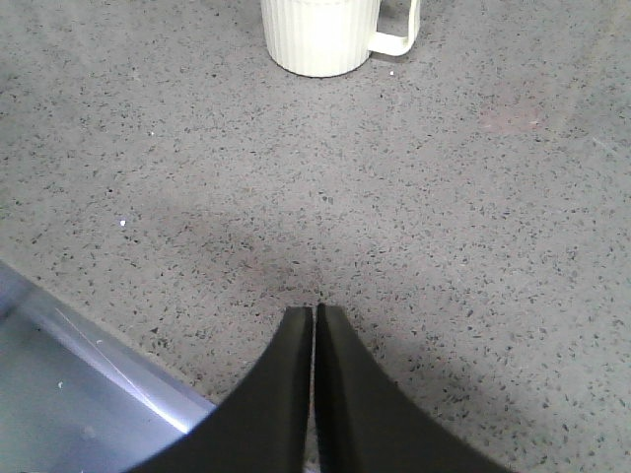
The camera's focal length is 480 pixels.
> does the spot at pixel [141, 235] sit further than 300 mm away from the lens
no
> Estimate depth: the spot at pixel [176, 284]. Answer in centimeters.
23.4 cm
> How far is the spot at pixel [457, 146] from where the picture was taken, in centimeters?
28.9 cm
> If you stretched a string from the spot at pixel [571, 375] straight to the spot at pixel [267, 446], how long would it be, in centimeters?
19.2 cm
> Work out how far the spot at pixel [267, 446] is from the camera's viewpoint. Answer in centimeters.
6.1 cm
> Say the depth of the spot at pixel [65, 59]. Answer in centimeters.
33.3 cm
